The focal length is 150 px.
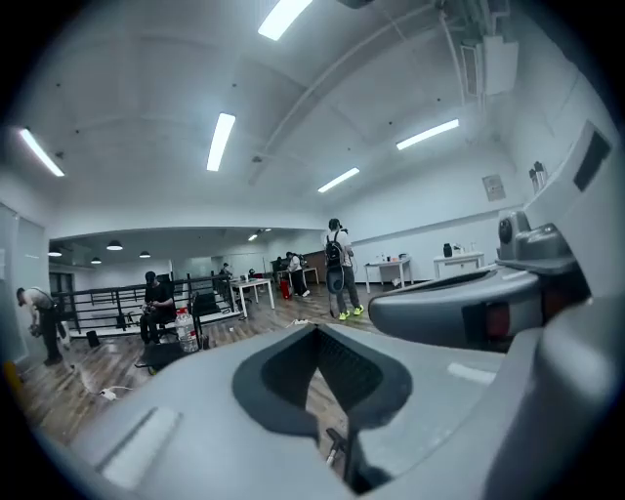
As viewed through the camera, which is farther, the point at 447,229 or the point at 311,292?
the point at 311,292

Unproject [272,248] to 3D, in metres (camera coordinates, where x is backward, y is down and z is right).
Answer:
(-6.311, -0.105, -1.857)

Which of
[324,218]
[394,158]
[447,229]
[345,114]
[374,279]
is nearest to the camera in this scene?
[345,114]

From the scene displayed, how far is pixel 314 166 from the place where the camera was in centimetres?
350.4

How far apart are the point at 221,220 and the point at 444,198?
5.312 metres

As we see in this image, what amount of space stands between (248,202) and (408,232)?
4308 millimetres

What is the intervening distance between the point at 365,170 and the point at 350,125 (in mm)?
1623

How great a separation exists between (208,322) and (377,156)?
5.632m

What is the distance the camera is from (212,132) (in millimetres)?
1949

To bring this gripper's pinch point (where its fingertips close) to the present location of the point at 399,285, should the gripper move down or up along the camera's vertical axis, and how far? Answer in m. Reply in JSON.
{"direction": "down", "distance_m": 0.726}

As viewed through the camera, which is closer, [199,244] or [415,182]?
[415,182]

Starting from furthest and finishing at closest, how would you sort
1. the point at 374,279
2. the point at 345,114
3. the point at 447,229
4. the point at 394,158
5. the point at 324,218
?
the point at 324,218
the point at 374,279
the point at 394,158
the point at 447,229
the point at 345,114

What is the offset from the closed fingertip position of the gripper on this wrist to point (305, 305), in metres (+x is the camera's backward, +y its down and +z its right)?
(-3.378, 1.282, -0.257)

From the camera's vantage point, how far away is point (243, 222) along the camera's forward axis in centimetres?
350.6

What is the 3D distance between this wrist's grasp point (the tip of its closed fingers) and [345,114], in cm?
329.5

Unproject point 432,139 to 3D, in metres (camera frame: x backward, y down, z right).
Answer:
(-2.292, -2.504, 2.607)

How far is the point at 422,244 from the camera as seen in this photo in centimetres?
324.3

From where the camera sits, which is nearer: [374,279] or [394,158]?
[394,158]

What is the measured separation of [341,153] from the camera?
3.148 m

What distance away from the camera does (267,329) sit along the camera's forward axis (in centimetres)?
227.0

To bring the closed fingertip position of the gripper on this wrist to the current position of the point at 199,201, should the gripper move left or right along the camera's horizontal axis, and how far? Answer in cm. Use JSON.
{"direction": "left", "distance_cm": 269.6}

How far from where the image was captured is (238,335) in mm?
2078

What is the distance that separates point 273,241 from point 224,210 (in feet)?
10.599

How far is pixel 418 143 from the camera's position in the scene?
8.343 feet

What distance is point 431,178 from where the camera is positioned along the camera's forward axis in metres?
2.825

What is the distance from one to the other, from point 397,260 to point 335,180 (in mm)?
2326

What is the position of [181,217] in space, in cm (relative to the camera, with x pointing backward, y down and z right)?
(-253.8, -74.2, -294.6)
